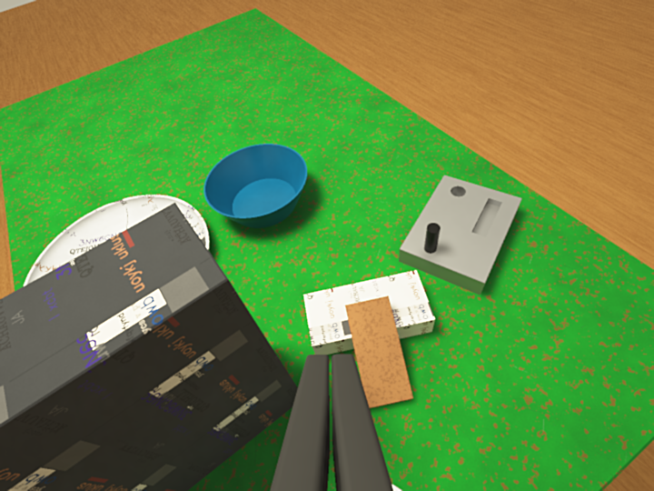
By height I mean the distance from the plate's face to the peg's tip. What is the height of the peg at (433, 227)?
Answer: ~0.034 m
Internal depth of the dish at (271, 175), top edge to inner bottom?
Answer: ~0.042 m
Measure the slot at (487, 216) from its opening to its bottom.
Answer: ~0.008 m
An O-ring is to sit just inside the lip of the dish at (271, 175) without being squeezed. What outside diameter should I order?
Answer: ~0.126 m
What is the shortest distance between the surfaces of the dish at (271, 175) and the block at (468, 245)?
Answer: ~0.133 m
